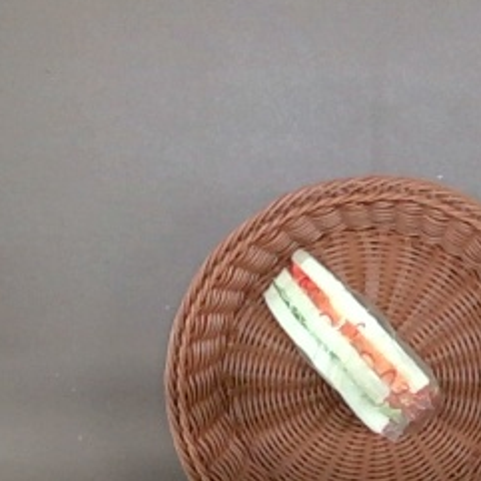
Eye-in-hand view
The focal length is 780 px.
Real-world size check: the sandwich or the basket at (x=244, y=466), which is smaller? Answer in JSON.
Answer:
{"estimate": "sandwich"}
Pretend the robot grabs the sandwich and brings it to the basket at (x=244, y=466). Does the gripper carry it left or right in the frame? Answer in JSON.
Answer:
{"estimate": "left"}
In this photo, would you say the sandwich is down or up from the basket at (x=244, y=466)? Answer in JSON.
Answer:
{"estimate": "up"}
